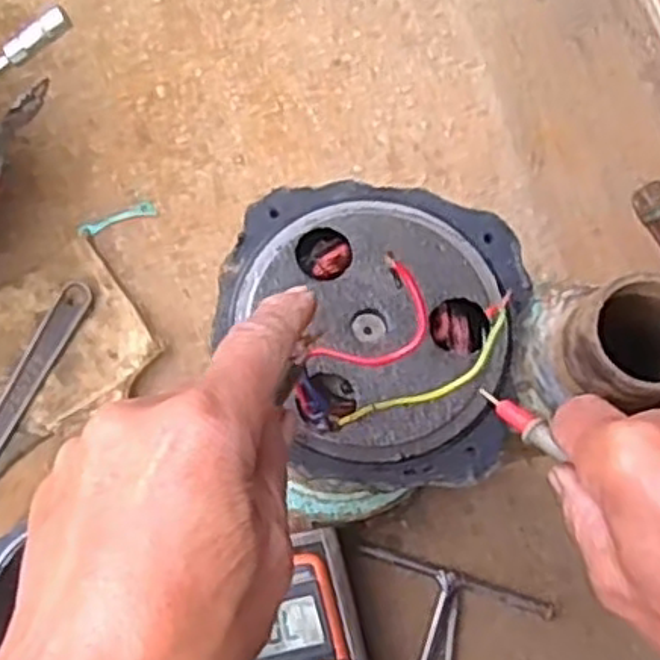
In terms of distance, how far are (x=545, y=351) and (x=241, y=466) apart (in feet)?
0.647

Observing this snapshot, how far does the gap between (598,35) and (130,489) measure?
2.663 feet

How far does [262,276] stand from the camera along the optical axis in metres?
0.411

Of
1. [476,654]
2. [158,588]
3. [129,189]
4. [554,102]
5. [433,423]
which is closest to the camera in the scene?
[158,588]

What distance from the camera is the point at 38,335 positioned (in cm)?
69.6

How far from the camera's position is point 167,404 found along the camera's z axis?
0.253m

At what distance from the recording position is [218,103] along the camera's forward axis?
0.788m

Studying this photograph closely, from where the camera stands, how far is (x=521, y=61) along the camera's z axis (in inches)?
32.96

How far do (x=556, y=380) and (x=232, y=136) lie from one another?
0.469 meters

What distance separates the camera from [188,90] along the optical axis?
78.9 cm

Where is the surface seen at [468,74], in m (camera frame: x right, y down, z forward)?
(0.122, -0.231, 0.812)

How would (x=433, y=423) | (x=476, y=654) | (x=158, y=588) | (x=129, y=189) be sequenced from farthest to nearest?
(x=129, y=189), (x=476, y=654), (x=433, y=423), (x=158, y=588)

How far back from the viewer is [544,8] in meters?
0.885

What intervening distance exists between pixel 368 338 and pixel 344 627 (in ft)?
0.979

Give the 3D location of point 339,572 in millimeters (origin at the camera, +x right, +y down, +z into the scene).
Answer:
(5, 176, 628)

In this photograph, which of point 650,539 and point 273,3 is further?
point 273,3

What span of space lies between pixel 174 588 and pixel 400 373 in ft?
0.647

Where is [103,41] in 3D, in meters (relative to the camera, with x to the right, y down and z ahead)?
(-0.215, -0.272, 0.799)

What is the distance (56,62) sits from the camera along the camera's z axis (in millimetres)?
790

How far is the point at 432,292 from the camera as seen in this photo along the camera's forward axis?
41.9 centimetres

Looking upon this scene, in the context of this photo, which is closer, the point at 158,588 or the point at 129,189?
the point at 158,588

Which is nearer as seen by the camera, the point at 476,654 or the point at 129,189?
the point at 476,654

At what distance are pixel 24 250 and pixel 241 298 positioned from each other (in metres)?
0.399
